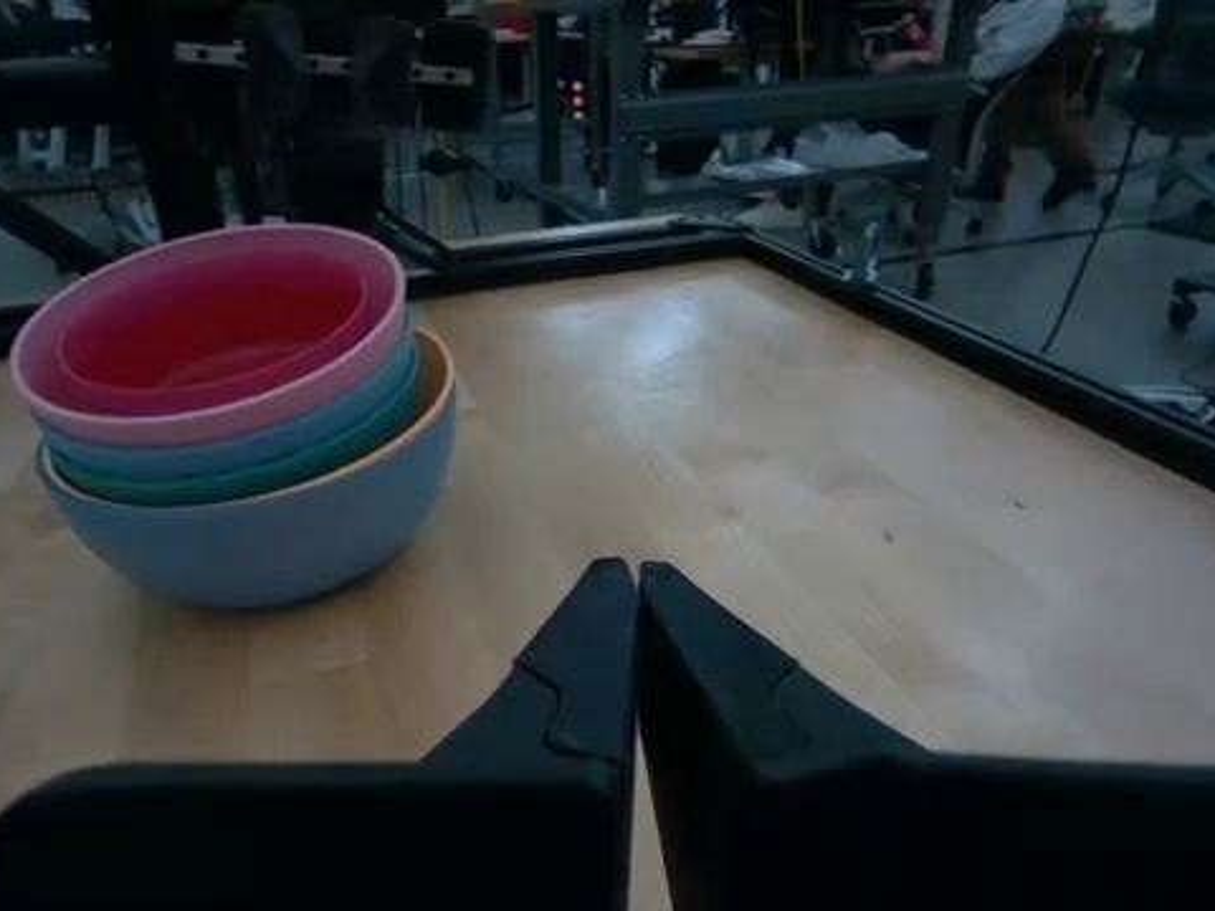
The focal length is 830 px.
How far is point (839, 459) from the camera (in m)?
0.441
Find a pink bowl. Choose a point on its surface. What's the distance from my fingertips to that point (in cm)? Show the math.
Where the fingertips would meet: at (619, 601), depth: about 10.9 cm
Pink bowl: at (168, 264), depth: about 36.5 cm
Forward = object depth - fingertip depth = 36.5 - 10.9 = 25.6 cm
Right of the fingertips: about -17.4 cm
Down from the fingertips: about -10.5 cm
Distance = sqrt(forward^2 + right^2 + down^2) = sqrt(25.6^2 + (-17.4)^2 + (-10.5)^2) = 32.7 cm
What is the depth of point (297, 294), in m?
0.376
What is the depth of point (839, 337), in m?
0.586
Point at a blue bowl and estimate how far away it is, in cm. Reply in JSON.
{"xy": [127, 464], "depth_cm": 28.4}
